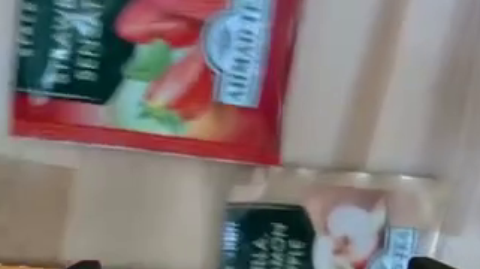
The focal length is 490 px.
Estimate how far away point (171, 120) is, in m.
0.135
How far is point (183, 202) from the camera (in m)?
0.144
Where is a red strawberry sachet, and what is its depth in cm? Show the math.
Position in the image: (162, 2)
Edge pixels: (21, 16), (291, 47)
Size in pixels = √((291 − 21)² + (47 − 16)²) = 272 px
Actual size ≈ 7.2 cm
Depth = focal length × actual size ÷ size in pixels = 490 × 7.2 ÷ 272 = 13.0 cm
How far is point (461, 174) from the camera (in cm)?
16.0
